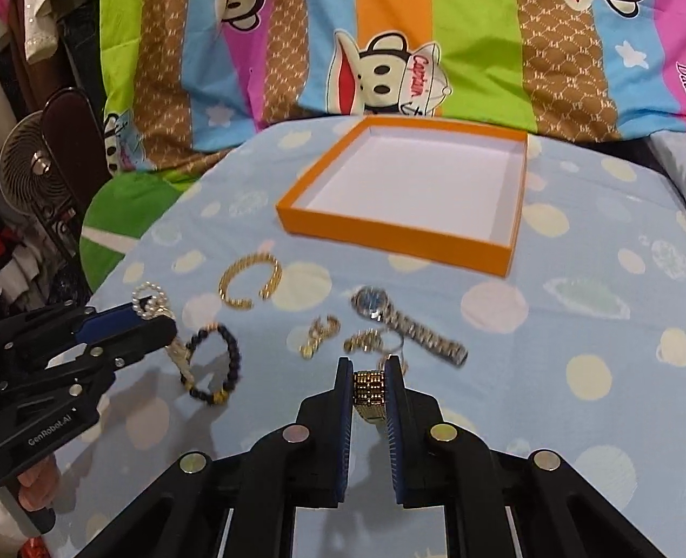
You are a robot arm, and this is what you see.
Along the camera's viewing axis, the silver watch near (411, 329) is 8.6 inches out.
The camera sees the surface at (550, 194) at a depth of 11.1 inches.
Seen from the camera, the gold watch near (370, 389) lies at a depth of 4.7 inches.
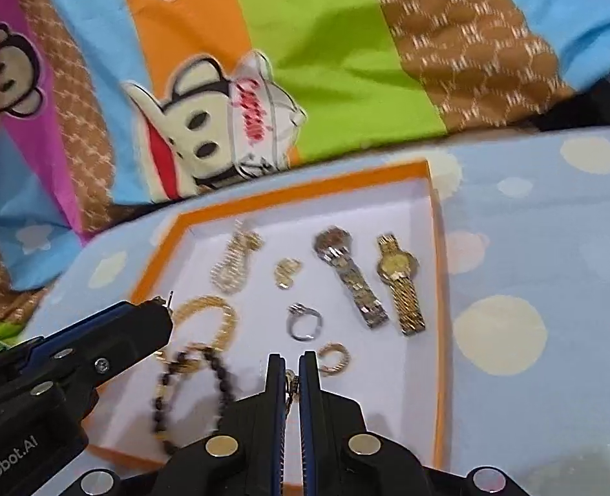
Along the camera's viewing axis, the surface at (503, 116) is 13.4 inches out.
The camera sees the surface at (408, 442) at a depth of 6.1 inches.
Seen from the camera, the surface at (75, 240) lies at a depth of 22.7 inches.
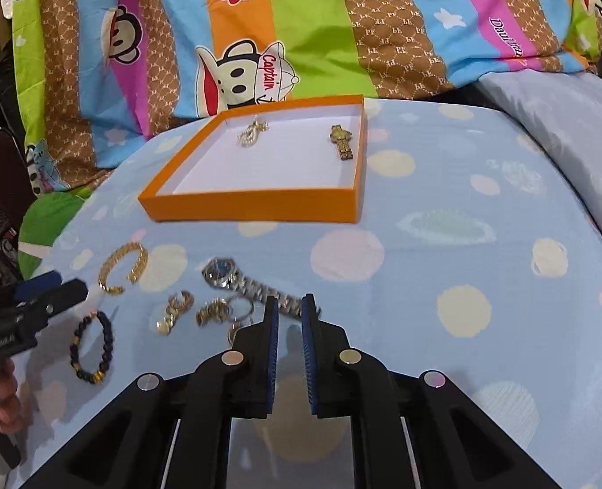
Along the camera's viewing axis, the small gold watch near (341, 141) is 10.8 inches out.
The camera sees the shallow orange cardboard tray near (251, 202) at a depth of 8.0 inches.
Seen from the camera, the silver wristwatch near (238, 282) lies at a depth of 7.1 inches.
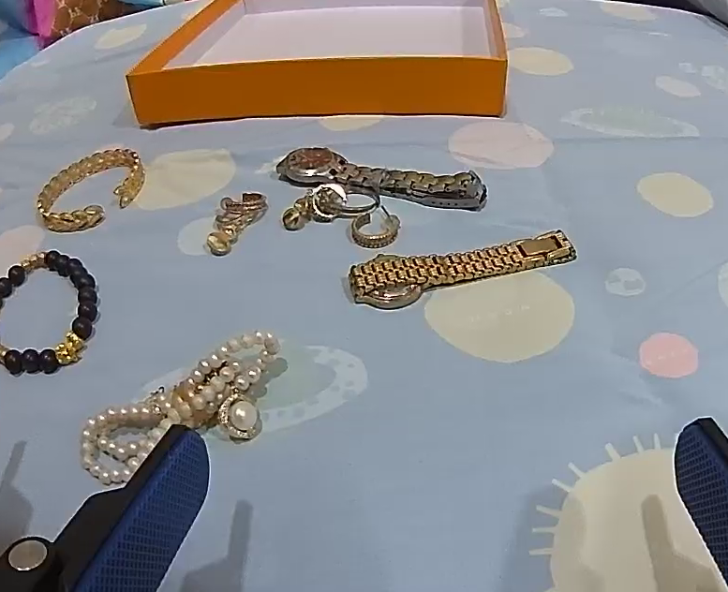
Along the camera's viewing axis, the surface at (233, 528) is 5.6 inches out.
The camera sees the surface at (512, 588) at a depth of 4.8 inches.
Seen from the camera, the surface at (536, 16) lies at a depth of 15.8 inches.
